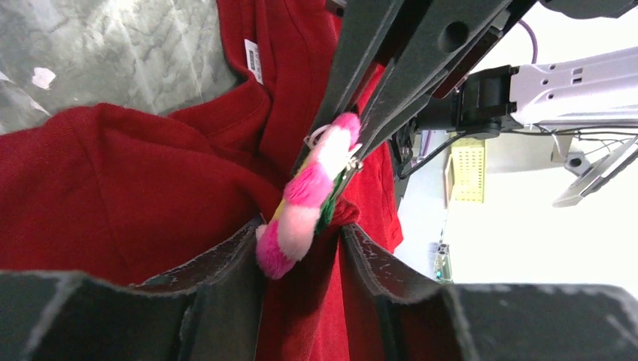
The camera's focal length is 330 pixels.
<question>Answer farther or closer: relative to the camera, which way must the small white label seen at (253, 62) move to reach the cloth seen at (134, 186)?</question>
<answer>closer</answer>
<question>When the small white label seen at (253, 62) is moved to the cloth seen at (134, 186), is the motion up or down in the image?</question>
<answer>down</answer>
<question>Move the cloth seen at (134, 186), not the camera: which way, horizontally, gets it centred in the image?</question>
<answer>right</answer>
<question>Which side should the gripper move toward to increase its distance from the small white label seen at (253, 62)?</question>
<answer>right</answer>
